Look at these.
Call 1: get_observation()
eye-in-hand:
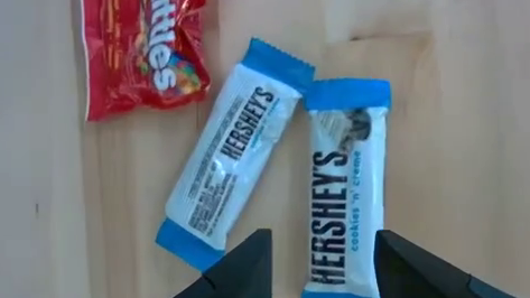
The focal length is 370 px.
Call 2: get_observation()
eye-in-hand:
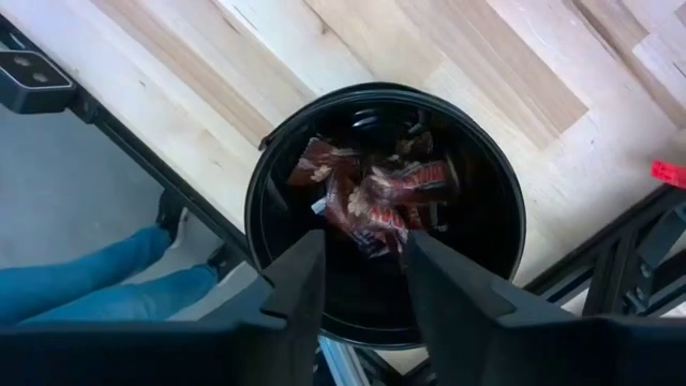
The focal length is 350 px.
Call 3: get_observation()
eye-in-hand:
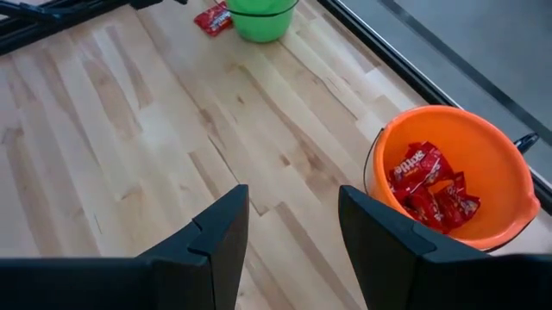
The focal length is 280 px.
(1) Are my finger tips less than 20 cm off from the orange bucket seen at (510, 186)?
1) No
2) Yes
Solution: 1)
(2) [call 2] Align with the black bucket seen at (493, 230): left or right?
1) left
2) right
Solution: 2)
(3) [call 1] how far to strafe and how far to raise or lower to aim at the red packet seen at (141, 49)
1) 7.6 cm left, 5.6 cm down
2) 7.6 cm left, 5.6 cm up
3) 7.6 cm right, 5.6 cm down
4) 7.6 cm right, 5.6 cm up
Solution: 2)
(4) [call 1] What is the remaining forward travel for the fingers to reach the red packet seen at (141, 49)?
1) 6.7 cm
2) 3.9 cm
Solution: 1)
